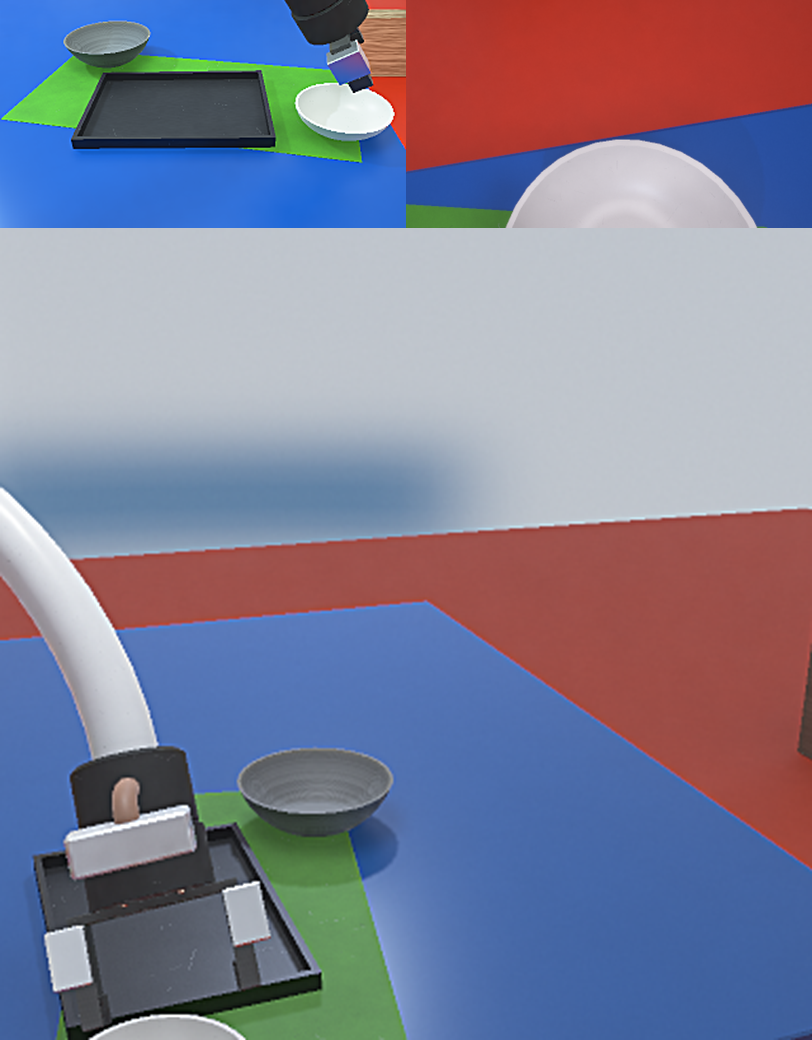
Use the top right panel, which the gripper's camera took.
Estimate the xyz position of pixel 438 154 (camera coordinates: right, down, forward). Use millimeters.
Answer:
(-581, 138, 1028)

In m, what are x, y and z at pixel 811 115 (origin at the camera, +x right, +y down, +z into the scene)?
(0.114, 0.001, 0.193)

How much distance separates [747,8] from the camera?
110.2 cm

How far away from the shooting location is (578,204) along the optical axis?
17.8 centimetres

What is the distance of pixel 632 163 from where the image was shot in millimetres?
173

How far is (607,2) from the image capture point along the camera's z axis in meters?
1.153

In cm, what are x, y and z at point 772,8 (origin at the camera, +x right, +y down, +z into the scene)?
(53.4, -34.5, 109.6)

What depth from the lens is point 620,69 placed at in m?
1.071

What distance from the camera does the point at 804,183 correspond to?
18.2 cm

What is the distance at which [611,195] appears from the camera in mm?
181

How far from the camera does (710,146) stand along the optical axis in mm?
191

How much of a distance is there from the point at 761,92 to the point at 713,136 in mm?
917

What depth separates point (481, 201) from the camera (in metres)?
0.191
